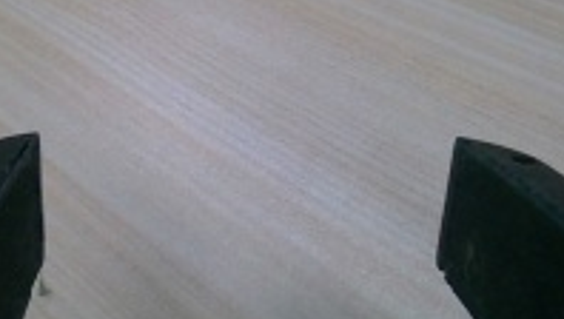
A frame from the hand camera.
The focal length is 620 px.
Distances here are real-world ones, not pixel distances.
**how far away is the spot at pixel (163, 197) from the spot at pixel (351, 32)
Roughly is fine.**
roughly 68 mm

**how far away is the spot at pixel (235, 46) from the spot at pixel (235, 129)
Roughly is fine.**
roughly 28 mm

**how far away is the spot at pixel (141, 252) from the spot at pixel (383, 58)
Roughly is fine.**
roughly 79 mm

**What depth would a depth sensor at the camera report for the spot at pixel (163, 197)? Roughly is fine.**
The depth is 146 mm.

